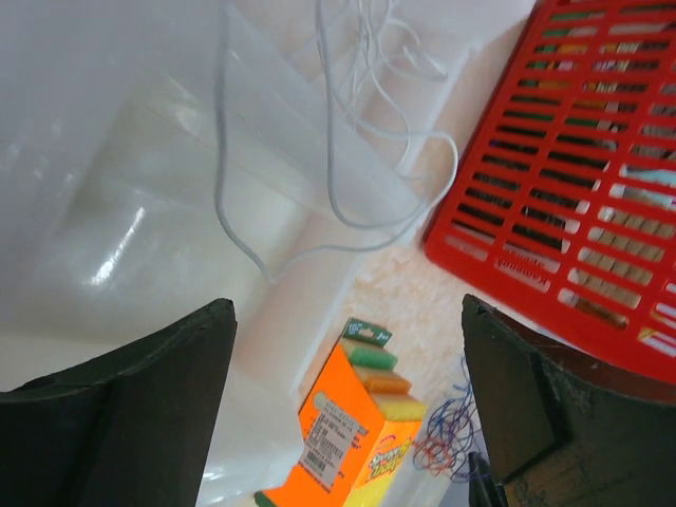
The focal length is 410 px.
how far away is point 104,129 from the camera in this shot
Use inches.

3.2 in

Compute the depth of point 154,179 in camera coordinates. Use inches.

6.7 in

point 133,111 further than 8.4 in from cam
Reply YES or NO.

NO

Taking point 41,374 as the closer one, how much farther is point 461,206? Use inches.

7.1 in

Need depth of point 524,146 from the camera. Use inches.

12.6 in

